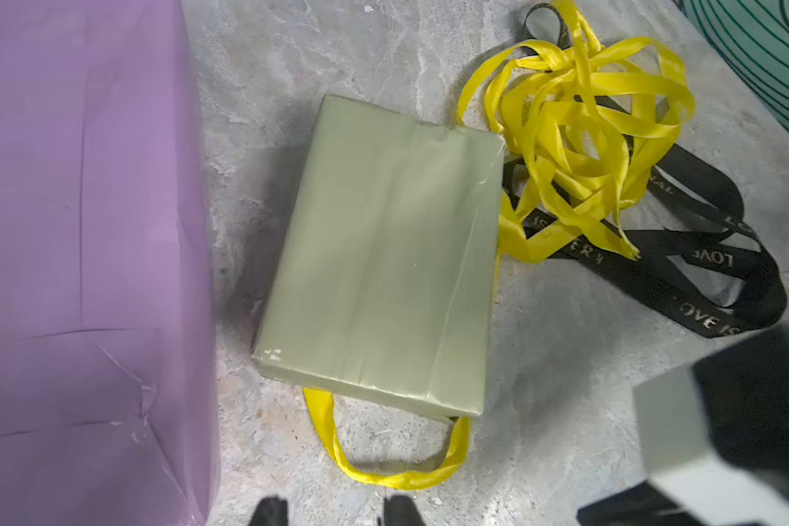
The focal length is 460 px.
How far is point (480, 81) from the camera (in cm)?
40.9
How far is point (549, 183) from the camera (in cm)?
36.6
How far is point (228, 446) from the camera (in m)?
0.287
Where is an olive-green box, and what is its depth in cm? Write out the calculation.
Location: (380, 300)
Endpoints: (363, 399), (430, 124)
Apparent size = sqrt((430 - 363)^2 + (399 - 124)^2) = 283 px
True size: about 17.3 cm
Distance = focal length * true size / apparent size = 460 * 17.3 / 283 = 28.1 cm
